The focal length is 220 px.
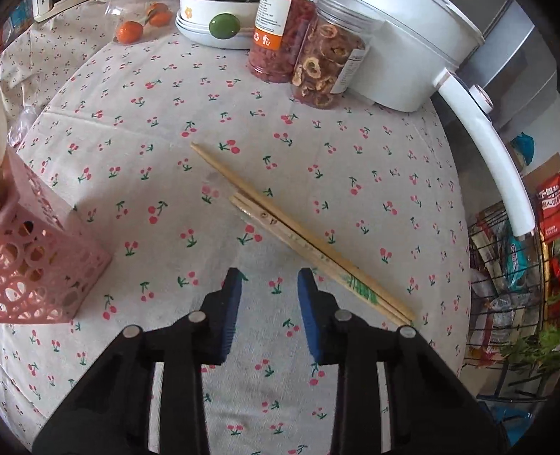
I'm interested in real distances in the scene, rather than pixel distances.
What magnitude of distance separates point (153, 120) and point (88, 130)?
0.073 metres

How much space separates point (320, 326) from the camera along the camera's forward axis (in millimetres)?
80

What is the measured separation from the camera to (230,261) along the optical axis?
0.141 metres

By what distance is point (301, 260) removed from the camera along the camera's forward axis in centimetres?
15.1

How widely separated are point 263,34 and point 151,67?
13.5 cm

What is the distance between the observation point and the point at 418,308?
6.45 inches

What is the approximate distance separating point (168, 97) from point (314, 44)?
145 mm

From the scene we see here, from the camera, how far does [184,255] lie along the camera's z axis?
0.440 ft

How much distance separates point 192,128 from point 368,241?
0.174 m

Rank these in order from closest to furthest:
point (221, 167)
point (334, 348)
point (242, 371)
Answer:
point (334, 348), point (242, 371), point (221, 167)

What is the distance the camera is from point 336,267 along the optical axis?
15.3 centimetres

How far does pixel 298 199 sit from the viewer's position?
167 millimetres

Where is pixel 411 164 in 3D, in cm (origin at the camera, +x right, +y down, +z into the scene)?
(15.4, -7.1, 21.6)

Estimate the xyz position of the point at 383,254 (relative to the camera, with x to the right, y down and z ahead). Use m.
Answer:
(0.088, 0.023, 0.171)

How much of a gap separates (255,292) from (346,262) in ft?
0.230

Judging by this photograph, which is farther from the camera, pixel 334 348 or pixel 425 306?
pixel 425 306

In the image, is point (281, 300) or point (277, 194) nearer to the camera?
point (281, 300)

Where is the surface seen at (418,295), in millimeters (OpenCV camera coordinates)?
(128, 64, 168)

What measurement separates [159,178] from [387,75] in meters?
0.245

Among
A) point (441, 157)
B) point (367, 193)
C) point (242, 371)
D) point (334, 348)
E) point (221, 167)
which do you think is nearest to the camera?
point (334, 348)

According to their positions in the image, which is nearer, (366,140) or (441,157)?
(366,140)

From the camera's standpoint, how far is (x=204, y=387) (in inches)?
4.29

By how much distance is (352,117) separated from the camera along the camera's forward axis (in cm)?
21.4
